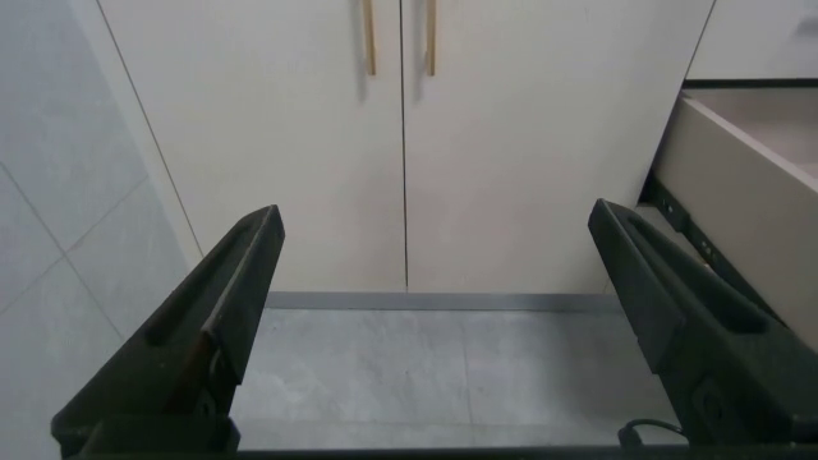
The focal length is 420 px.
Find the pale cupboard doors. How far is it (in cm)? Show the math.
Pixel: (398, 141)
Edges: (159, 145), (403, 145)
Apparent span = 403 - 159 = 244 px
Physical span ≈ 39.8 cm
Depth = focal length × physical span / apparent span = 420 × 39.8 / 244 = 68.5 cm
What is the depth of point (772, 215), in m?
0.46
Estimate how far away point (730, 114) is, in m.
0.63
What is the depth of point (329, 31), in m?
0.56
